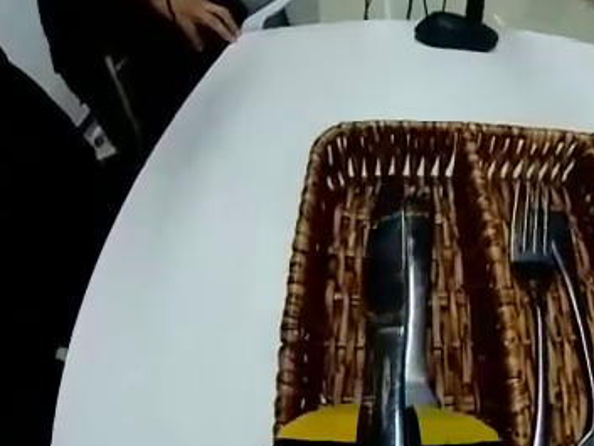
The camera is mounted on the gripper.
Q1. How far off is the shiny steel forks at (534, 251) from whoever took this picture? Reply in plain English.
A1. The depth is 168 millimeters.

Q2. Find which of the spot at (436, 431) and the spot at (561, 29) lies farther from the camera. Reply in plain English.
A2. The spot at (561, 29) is the more distant one.

Q3. Camera-to-spot at (249, 327) range? Reply in plain English.
A3. The depth is 188 millimeters.

Q4. What's the depth to the spot at (187, 413)? Reply in plain English.
A4. I'd say 160 millimeters.

Q5. Which is farther out, the spot at (185, 189) or the spot at (281, 229)? Reply in plain English.
A5. My answer is the spot at (185, 189).

